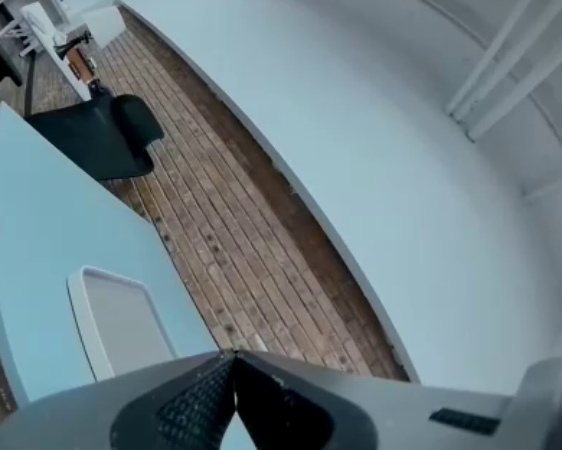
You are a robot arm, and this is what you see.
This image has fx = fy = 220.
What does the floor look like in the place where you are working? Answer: The floor is brown with a pattern like narrow wooden planks.
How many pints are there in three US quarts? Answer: Six pints
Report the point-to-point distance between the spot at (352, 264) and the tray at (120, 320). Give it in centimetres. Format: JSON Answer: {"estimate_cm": 89.6}
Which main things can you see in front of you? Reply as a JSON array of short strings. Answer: ["light blue table", "pale rectangular tray", "dark chair", "wood-patterned floor", "white wall", "gripper"]
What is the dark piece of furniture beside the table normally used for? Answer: Sitting on
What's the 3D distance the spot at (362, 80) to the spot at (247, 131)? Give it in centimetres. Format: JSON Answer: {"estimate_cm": 87.1}
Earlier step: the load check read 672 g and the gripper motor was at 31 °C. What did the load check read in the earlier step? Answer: The load check read 672 g.
